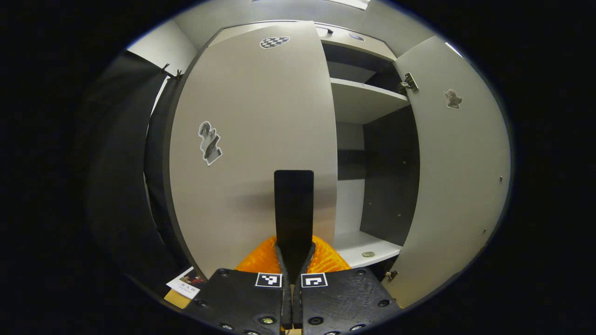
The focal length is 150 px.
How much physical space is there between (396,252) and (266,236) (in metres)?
0.284

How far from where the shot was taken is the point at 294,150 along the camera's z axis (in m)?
0.184

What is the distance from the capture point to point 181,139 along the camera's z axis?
0.532ft

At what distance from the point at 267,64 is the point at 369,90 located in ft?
0.591

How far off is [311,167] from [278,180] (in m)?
0.077

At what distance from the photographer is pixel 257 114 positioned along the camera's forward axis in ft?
0.583

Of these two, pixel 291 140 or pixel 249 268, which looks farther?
pixel 291 140

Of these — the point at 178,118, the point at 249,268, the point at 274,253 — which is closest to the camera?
the point at 249,268

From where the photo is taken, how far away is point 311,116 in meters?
0.186

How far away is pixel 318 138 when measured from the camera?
0.615 feet

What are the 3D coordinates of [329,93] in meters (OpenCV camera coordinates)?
(0.049, -0.128, 0.191)

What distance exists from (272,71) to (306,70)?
53mm

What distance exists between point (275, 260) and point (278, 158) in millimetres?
129

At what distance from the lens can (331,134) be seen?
19.0 cm

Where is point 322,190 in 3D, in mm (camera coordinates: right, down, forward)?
(33, 31, 188)

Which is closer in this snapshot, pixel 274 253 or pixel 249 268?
pixel 249 268

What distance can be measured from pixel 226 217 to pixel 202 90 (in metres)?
0.219

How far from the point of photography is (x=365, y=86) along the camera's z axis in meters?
0.200

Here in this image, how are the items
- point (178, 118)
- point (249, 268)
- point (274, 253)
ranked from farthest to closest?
point (178, 118) > point (274, 253) > point (249, 268)

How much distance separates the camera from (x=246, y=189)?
0.177m

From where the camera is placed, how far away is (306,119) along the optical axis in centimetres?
18.5

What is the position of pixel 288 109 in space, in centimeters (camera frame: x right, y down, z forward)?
(-1.1, -9.0, 18.3)
